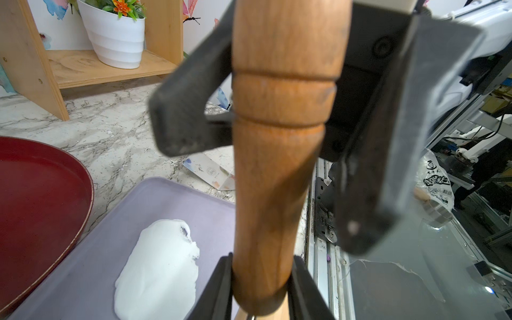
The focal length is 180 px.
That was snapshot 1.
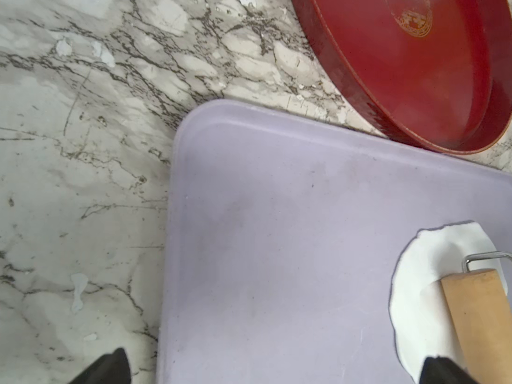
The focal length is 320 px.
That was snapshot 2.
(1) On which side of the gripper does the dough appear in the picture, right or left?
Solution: right
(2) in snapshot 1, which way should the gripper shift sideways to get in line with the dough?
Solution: left
